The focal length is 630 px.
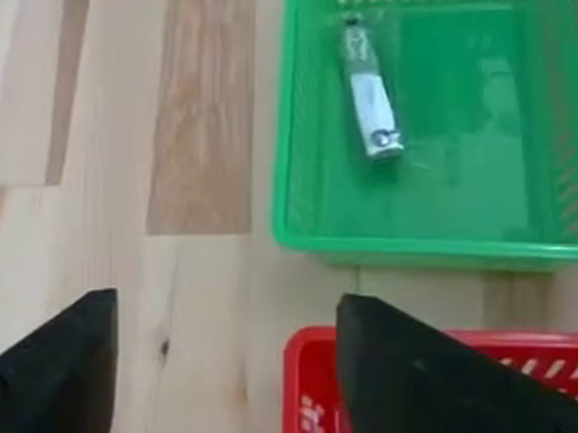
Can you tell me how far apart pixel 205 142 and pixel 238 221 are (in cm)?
4.3

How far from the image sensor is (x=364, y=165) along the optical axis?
0.901 ft

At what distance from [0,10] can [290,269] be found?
0.22 m

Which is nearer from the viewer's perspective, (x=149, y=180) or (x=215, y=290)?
(x=215, y=290)

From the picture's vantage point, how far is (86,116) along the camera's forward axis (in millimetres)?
296

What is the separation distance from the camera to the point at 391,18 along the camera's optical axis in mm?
295

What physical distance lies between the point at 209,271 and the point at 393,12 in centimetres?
14.4

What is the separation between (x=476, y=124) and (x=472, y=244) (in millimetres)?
95

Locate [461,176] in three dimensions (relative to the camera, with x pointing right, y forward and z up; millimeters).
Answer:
(67, 271, 16)

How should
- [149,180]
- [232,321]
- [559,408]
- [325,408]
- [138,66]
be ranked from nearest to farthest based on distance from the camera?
1. [559,408]
2. [325,408]
3. [232,321]
4. [149,180]
5. [138,66]

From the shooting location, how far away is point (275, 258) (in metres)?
0.26

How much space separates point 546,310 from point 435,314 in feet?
0.12

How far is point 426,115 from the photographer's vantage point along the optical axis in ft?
0.93

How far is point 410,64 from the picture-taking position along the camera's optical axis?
0.29 metres

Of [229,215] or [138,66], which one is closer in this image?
[229,215]

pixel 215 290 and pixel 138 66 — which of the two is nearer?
pixel 215 290

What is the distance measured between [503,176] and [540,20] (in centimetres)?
7.2

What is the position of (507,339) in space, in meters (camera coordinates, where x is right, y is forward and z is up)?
(0.059, 0.190, -0.034)

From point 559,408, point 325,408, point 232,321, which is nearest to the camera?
point 559,408

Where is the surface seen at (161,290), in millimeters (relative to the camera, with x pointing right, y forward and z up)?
(-54, 261, -31)

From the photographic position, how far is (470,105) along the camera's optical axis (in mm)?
283

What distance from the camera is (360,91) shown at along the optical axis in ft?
0.91

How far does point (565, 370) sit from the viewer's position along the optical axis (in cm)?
20.2
